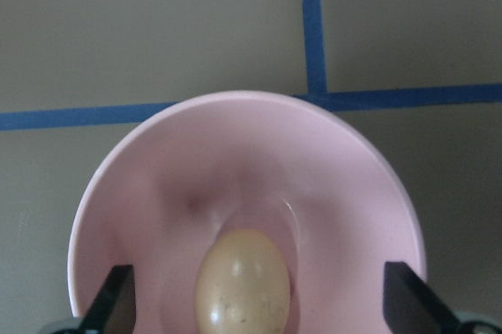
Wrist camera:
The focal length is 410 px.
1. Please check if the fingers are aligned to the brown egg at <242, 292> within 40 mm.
yes
